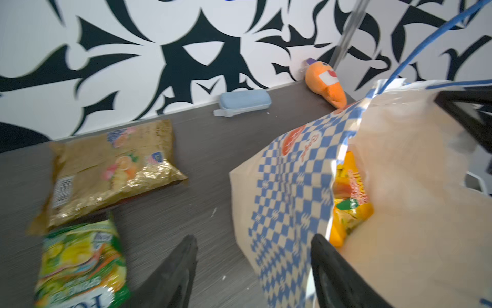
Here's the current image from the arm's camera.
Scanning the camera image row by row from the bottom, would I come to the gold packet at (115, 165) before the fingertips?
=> no
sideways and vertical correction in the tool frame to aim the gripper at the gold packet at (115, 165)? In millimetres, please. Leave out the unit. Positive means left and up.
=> [280, -100]
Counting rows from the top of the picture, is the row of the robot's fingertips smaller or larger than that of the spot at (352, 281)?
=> smaller
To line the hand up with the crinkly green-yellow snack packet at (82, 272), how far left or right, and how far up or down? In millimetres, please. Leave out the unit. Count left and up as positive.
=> [266, -198]
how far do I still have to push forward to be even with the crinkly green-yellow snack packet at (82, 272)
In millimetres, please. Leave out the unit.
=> 98
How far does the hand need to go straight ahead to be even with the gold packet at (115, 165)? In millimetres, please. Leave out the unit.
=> 240
